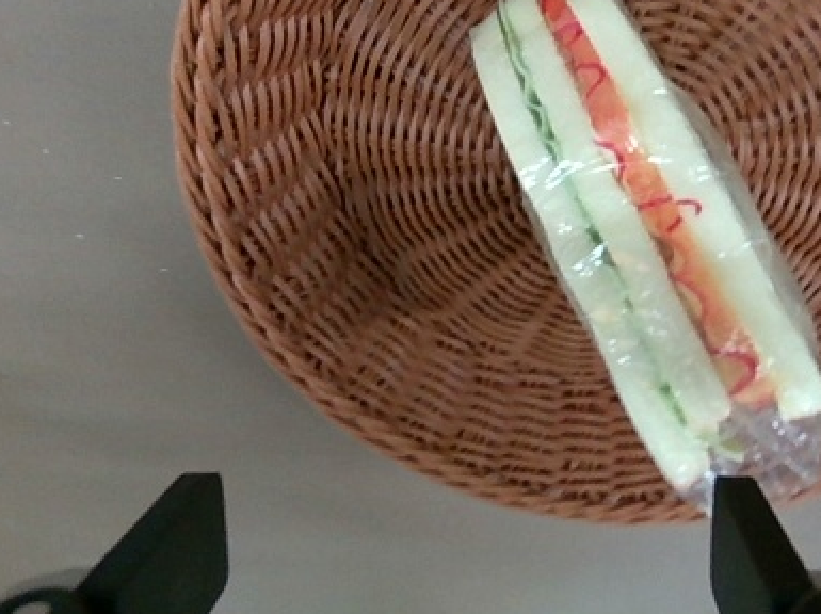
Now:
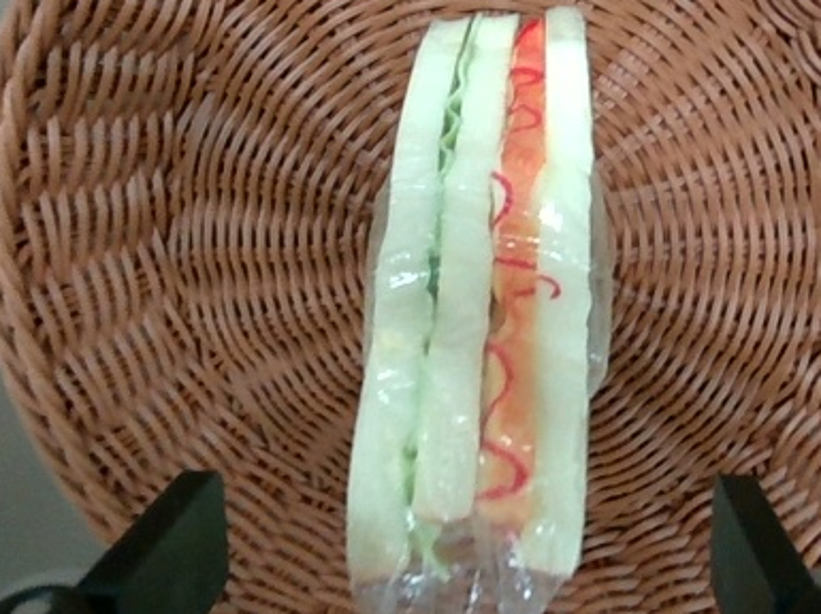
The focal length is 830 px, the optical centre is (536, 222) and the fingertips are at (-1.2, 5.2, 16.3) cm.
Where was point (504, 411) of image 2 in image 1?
[713, 324]
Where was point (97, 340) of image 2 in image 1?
[406, 388]
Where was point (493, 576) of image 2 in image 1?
[773, 439]
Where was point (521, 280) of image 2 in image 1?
[666, 214]
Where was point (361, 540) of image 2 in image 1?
[668, 462]
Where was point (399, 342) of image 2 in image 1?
[610, 316]
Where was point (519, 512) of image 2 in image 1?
[765, 390]
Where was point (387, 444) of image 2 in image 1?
[645, 392]
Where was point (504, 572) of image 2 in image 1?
[777, 440]
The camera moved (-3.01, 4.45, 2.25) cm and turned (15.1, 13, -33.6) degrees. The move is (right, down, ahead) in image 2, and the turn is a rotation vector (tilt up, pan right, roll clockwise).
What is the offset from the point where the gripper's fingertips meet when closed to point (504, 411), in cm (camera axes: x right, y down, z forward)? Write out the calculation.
Same point in image 1: (713, 324)
Lens distortion: small
With the camera's turn undone = (713, 324) rotated by (-15.1, -13, 33.6) degrees = (381, 578)
Shift in y = 578 - 411 = 167 px
Pixels from centre = 578 - 222 = 356 px
Depth = (focal length * move down - pixels from centre * move ahead) / shift = (830 * 4.45 - 356 * 2.25) / 167 = (3693.5 - 801) / 167 = 2892.5 / 167 = 17.3 cm
Right of the camera = (x - centre x) * depth / focal length = (504 - 536) * 17.3 / 830 = -0.7 cm
Down from the camera = (y - centre y) * depth / focal length = (411 - 222) * 17.3 / 830 = 3.9 cm
From the fingertips = (right, down, depth) - fingertips = (-0.7, 3.9, 17.3) - (-1.2, 5.2, 16.3) = (0.5, -1.3, 1.0) cm
Between the fingers? maybe
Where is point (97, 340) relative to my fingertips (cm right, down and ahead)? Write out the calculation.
Same point in image 1: (406, 388)
Lens distortion: small
With the camera's turn undone = (406, 388) rotated by (-15.1, -13, 33.6) degrees = (40, 464)
Shift in y = 464 - 340 = 124 px
Pixels from centre = 464 - 222 = 242 px
Depth = (focal length * move down - pixels from centre * move ahead) / shift = (830 * 4.45 - 242 * 2.25) / 124 = (3693.5 - 544.5) / 124 = 3149 / 124 = 25.4 cm
Right of the camera ~ -13.6 cm
Down from the camera ~ 3.6 cm
From the fingertips = (right, down, depth) - fingertips = (-13.6, 3.6, 25.4) - (-1.2, 5.2, 16.3) = (-12.4, -1.6, 9.1) cm
Between the fingers? no
